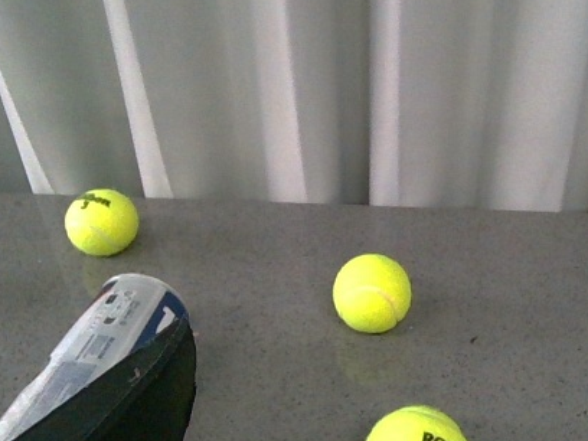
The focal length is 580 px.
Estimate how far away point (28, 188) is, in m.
0.740
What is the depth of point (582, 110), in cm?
64.4
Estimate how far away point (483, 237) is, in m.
0.644
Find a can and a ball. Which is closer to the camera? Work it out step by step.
Can: pixel (136, 307), depth ≈ 38.3 cm
Ball: pixel (372, 293), depth ≈ 47.1 cm
Depths: 38.3 < 47.1
Closer: can
